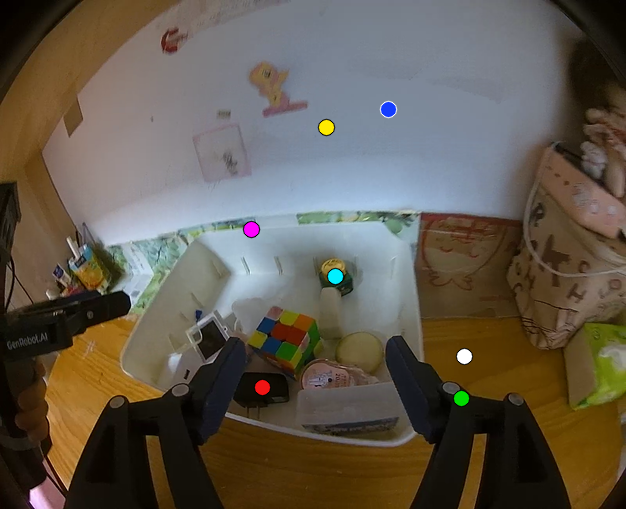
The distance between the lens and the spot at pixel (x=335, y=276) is 306 millimetres.
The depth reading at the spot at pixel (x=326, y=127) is 221 millimetres.
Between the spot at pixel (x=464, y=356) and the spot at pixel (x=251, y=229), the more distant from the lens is the spot at pixel (x=251, y=229).
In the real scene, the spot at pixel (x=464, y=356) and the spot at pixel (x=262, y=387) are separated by 235 millimetres, point to point.
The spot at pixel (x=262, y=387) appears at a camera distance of 236 millimetres.
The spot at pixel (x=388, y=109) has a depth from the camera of 194 millimetres.
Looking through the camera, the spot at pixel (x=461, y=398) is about 64 millimetres away.
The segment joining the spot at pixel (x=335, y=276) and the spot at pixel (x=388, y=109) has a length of 209 millimetres.
